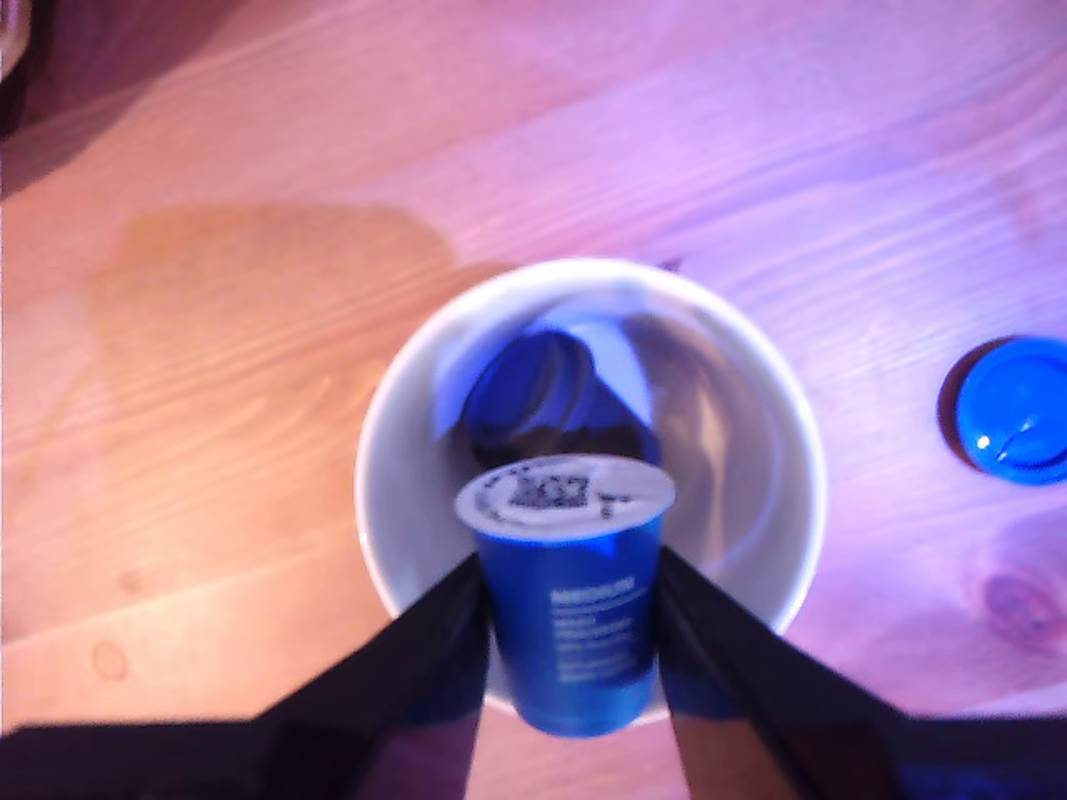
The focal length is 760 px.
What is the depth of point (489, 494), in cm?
12.1
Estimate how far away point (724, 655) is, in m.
0.092
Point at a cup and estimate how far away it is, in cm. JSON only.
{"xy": [564, 525], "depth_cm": 10.5}
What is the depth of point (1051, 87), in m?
0.187
